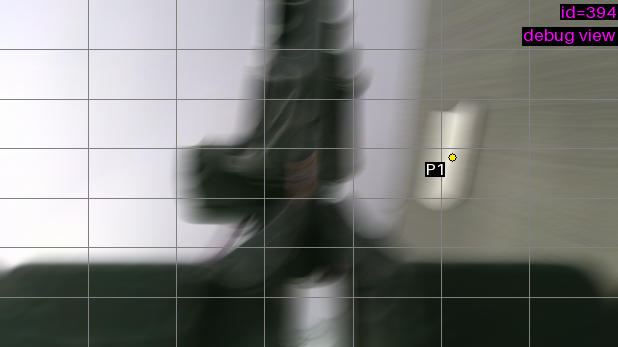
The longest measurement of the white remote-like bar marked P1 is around 13.5 centimetres.
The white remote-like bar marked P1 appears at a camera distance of 47.0 centimetres.
